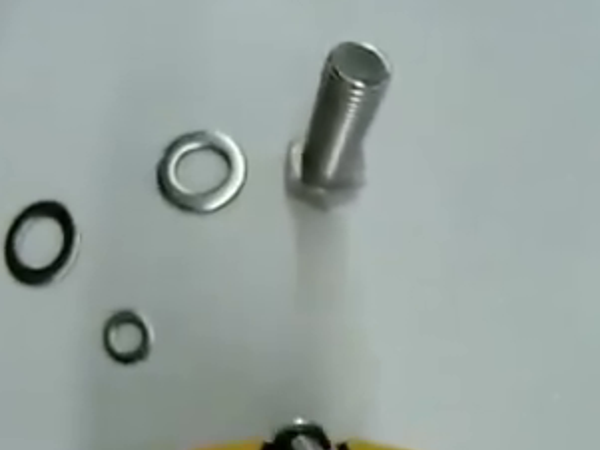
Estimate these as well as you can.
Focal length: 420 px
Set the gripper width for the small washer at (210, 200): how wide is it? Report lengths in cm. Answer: About 3.6 centimeters across.
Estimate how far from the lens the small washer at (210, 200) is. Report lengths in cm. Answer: Maybe 16.1 centimeters.
